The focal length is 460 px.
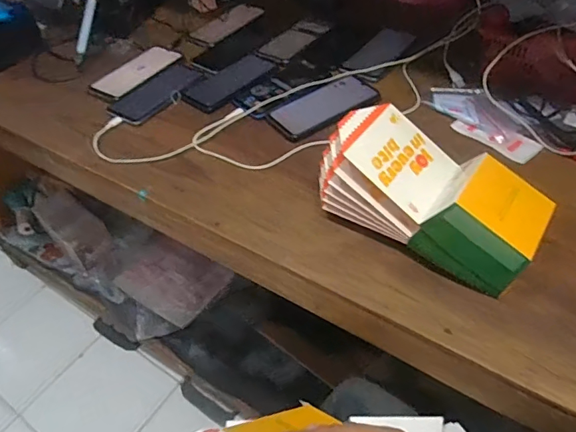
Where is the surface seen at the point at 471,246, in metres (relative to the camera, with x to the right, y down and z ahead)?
(0.182, 0.030, 0.457)

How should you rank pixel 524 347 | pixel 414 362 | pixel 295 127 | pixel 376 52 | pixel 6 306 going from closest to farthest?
pixel 524 347
pixel 414 362
pixel 295 127
pixel 376 52
pixel 6 306

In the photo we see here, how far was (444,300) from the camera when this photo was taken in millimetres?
478

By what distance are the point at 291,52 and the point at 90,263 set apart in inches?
32.32

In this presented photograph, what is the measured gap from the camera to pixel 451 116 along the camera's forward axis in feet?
2.206

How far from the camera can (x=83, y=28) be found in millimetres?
845

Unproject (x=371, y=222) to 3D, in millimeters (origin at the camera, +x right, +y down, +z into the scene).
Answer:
(93, 8, 517)

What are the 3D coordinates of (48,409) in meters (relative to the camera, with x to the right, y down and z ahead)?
(-0.663, 0.535, 1.289)

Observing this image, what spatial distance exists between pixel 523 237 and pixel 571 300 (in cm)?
10.1

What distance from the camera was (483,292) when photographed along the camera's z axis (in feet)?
1.567

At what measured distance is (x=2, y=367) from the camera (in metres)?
1.349

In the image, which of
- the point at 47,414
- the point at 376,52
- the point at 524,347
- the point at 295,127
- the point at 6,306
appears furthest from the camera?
the point at 6,306

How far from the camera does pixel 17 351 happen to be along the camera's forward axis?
4.608 feet

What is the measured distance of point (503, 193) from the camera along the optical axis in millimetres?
456

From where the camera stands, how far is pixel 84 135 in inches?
27.36

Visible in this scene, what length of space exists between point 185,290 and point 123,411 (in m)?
0.480

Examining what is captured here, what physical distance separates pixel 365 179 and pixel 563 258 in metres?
0.252

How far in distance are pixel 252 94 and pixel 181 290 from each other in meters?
0.607

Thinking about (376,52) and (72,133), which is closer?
(72,133)

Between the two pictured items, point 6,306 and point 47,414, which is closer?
point 47,414

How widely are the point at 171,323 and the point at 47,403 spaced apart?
47.0 centimetres

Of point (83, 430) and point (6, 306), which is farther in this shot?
point (6, 306)

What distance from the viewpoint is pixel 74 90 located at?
787mm
